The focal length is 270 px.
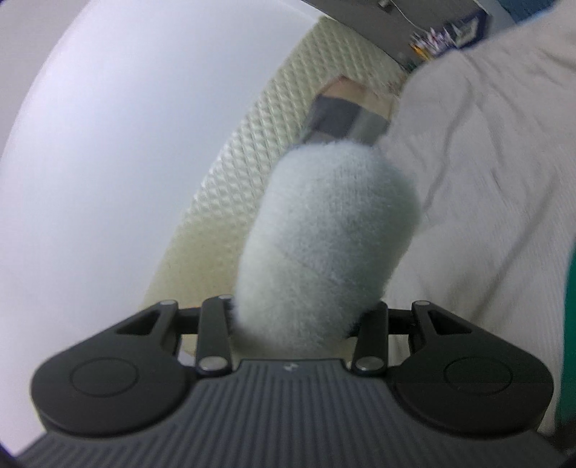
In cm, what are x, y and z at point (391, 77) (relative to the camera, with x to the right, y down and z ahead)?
(46.5, -69.4, 106.9)

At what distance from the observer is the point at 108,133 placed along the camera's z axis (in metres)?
1.06

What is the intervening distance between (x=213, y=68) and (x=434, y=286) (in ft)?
4.16

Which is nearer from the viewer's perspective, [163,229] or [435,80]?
[435,80]

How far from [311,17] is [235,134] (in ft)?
2.63

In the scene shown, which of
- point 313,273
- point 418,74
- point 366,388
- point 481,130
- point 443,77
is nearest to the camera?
point 366,388

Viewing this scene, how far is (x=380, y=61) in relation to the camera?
1058mm

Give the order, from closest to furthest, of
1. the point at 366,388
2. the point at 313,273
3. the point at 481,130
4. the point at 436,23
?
the point at 366,388, the point at 313,273, the point at 481,130, the point at 436,23

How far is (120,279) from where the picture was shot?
1.15 meters

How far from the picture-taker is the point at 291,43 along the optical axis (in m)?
1.11

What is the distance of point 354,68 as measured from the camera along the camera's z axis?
1047mm

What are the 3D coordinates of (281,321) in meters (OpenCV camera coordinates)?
(-0.004, 0.032, 0.084)

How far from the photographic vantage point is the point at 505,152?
1.068 feet

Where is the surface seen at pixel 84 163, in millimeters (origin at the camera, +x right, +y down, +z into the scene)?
(-1096, -314, 1054)

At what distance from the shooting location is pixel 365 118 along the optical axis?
952 millimetres

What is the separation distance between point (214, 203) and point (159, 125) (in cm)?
48.4

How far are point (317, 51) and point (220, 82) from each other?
476mm

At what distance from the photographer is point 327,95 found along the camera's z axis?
1.00m

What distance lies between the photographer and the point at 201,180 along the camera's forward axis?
3.735ft

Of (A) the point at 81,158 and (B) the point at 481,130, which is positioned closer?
(B) the point at 481,130

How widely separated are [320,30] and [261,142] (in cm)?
64.2

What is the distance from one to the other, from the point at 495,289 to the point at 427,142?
443mm

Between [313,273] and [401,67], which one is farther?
[401,67]
